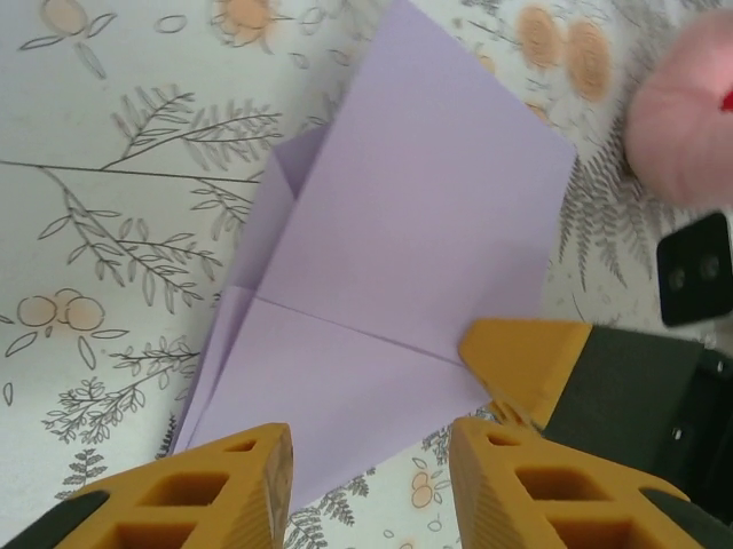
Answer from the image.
(1) Give the fingertip-relative position of the paper seen at 418,233, gripper frame. I need it in inches.
Solution: right: 0.7 / up: 0.7 / forward: 3.1
(2) left or right for the pink toy seen at 680,114
Solution: right
(3) What forward distance along the approach axis separates the fingertips from the pink toy seen at 680,114 (inches)? Leave out the unit.
Solution: 6.4
(4) The pink toy seen at 680,114 relative to the end effector axis, up/down, as seen from the wrist camera (inches)?
Solution: up: 1.9
